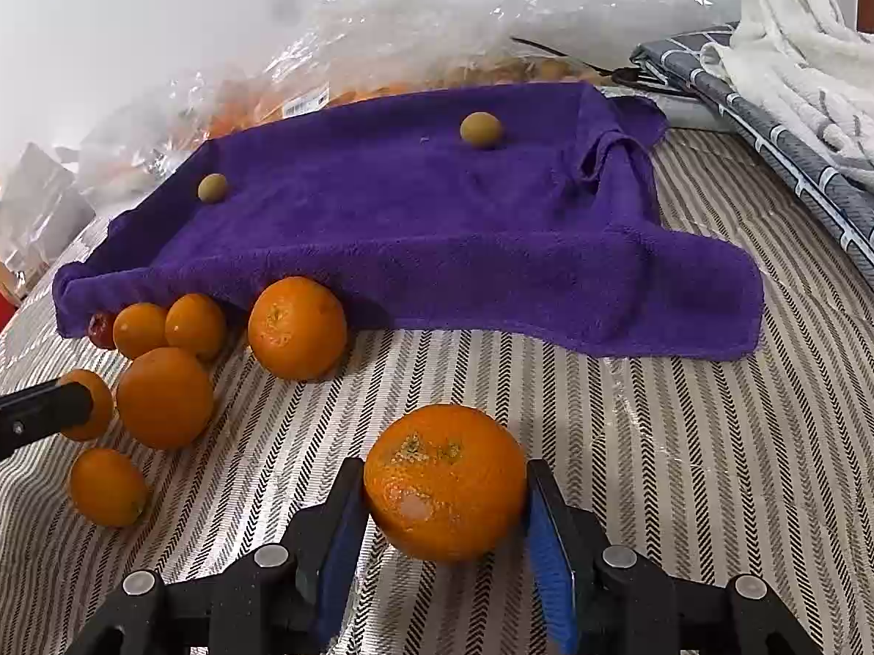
Would the test x < width / 2 evaluate to true for the striped cloth located at x=707, y=464?
=> no
To back away from the striped cloth located at x=707, y=464, should the gripper move toward the left or right side of the image?
=> left
